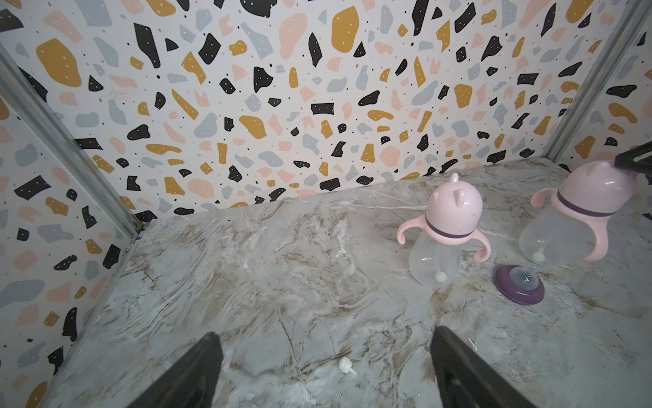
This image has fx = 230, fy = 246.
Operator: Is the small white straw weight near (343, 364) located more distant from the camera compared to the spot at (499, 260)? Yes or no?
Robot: No.
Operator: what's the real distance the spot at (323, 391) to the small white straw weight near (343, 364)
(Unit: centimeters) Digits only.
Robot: 4.1
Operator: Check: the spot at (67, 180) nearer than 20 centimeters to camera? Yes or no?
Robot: No.
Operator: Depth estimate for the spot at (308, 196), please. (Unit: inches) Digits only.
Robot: 24.1
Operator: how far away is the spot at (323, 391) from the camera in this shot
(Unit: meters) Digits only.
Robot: 0.310
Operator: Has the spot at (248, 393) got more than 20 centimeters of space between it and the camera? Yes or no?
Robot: Yes.
